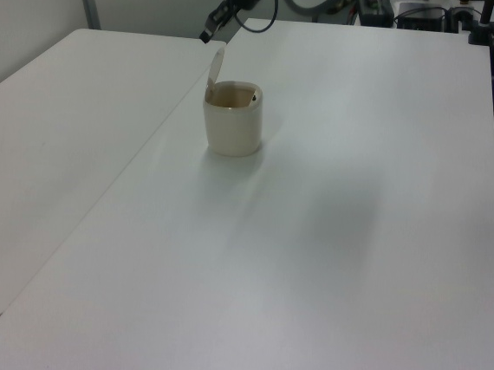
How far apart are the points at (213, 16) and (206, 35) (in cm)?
8.5
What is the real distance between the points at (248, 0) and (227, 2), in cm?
4.2
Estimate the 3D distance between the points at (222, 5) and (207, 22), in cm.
5.1
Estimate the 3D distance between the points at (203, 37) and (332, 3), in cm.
33.1
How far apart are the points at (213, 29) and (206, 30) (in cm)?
4.2
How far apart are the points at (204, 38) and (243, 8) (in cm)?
12.4
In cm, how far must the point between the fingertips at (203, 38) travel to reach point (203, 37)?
1.6
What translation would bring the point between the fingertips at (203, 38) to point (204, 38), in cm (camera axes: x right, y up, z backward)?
0.4, -0.4, 1.7
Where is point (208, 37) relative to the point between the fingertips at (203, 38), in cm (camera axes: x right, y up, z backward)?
1.1, -0.1, 1.4
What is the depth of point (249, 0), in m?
1.03
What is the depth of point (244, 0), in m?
1.02
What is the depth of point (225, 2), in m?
1.04
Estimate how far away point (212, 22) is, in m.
1.06
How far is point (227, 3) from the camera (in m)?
1.04
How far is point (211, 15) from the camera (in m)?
1.04
